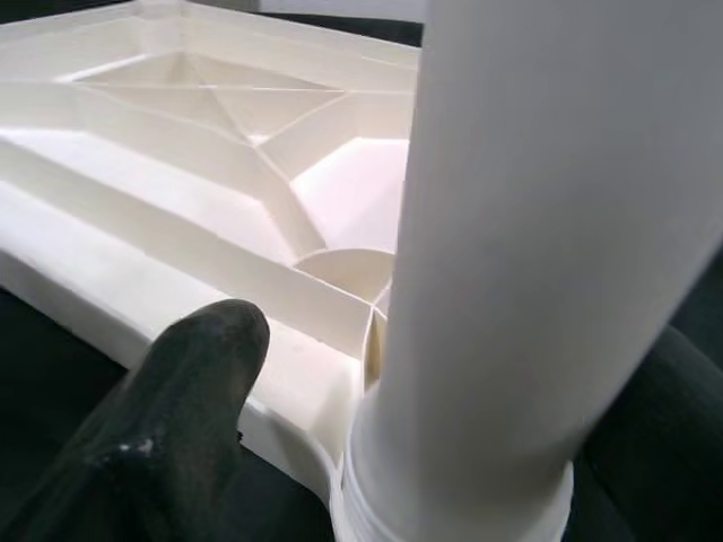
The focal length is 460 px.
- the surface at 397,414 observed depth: 2.7 inches
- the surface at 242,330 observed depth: 3.2 inches
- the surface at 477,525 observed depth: 2.9 inches
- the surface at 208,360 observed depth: 2.7 inches
